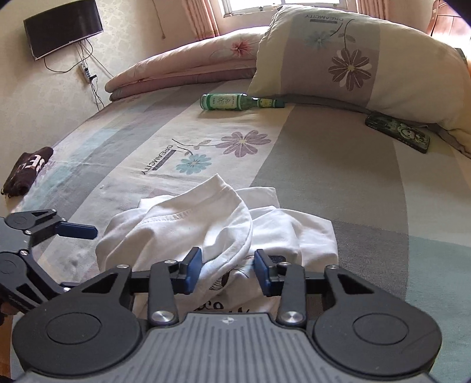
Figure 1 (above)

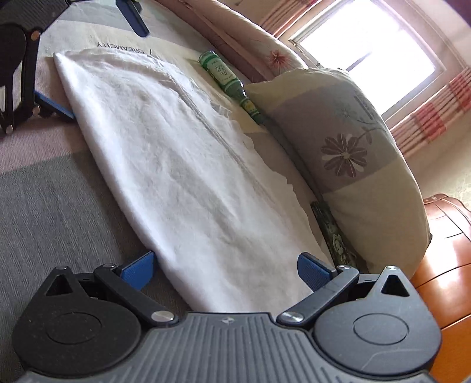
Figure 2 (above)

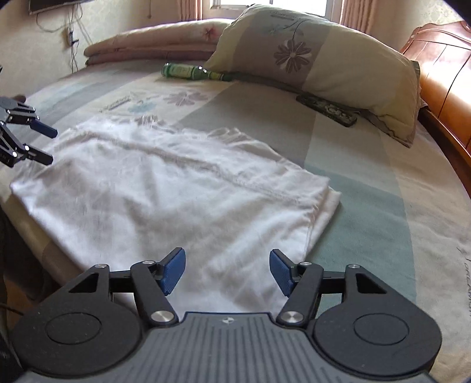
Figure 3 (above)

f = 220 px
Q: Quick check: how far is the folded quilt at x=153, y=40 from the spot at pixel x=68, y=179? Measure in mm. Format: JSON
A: {"value_mm": 975}
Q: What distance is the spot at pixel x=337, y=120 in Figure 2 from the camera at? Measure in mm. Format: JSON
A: {"value_mm": 428}
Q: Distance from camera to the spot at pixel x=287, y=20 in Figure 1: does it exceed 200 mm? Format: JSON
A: {"value": true}
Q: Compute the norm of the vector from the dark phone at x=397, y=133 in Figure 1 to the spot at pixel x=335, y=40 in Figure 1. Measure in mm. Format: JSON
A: {"value_mm": 264}
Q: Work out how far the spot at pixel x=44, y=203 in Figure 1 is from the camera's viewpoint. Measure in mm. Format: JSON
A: {"value_mm": 483}
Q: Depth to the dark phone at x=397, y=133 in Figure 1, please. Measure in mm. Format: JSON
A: {"value_mm": 346}
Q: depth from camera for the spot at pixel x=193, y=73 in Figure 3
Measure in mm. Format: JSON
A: {"value_mm": 598}
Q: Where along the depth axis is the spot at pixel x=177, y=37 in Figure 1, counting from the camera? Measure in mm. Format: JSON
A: {"value_mm": 2085}
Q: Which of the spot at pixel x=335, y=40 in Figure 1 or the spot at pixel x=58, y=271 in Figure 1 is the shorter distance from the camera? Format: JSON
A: {"value": "spot at pixel x=58, y=271 in Figure 1"}
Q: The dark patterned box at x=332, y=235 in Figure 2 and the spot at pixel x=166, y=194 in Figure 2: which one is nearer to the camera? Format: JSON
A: {"value": "spot at pixel x=166, y=194 in Figure 2"}
